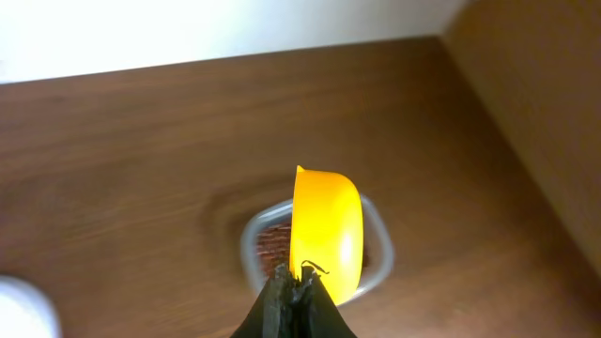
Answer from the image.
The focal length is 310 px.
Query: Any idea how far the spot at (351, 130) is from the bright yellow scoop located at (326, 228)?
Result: 42 cm
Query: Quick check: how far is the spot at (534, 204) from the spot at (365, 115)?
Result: 33 cm
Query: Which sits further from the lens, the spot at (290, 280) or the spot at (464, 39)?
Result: The spot at (464, 39)
